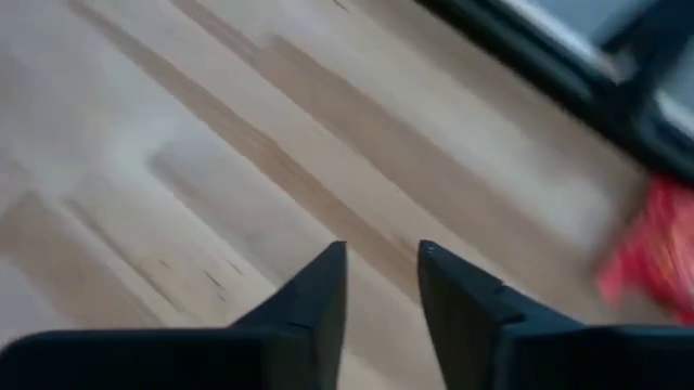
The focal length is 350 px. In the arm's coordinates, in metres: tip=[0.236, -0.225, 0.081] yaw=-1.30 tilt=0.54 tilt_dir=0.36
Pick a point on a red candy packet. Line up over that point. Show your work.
Red candy packet: at (648, 267)
Going straight down, the gripper lands at: (381, 257)
Offset right in the image ≈ 0.138 m
Offset up in the image ≈ -0.004 m
Image right, in the arm's axes = (cos(yaw), sin(yaw)) = (cos(-1.30), sin(-1.30)) = (0.267, -0.964)
Image up, in the arm's axes = (-sin(yaw), cos(yaw)) = (0.964, 0.267)
Move = offset right × image right + offset up × image up = 0.138 × (0.267, -0.964) + (-0.004) × (0.964, 0.267) = (0.033, -0.134) m
Goal = tip + move = (0.236, -0.225) + (0.033, -0.134) = (0.269, -0.359) m
Distance to move = √(0.033² + (-0.134)²) = 0.138 m
Lined up before the move (within 0.02 m)? 0.138 ≥ 0.02, so no
